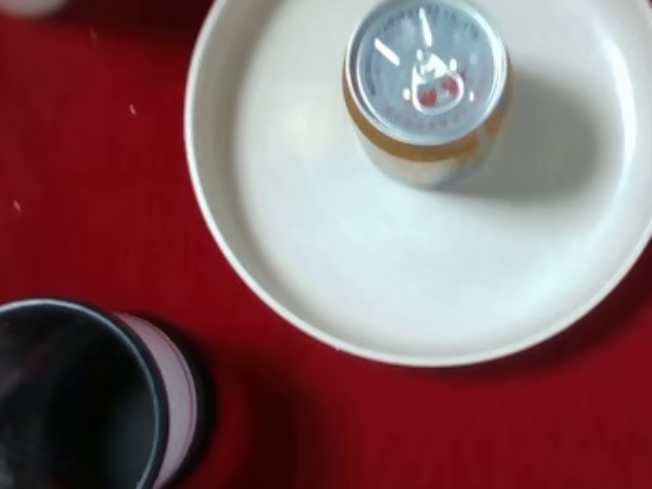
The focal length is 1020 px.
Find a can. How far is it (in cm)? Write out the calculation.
Location: (427, 75)
Endpoints: (352, 118), (506, 53)
Size in pixels = sqrt((506 - 352)^2 + (118 - 53)^2) = 167 px
Real size: about 6.2 cm
Distance = focal length * real size / size in pixels = 1020 * 6.2 / 167 = 37.9 cm
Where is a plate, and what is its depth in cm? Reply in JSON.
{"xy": [393, 272], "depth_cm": 45.6}
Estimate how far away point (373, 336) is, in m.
0.440
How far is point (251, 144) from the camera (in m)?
0.465
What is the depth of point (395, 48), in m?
0.380
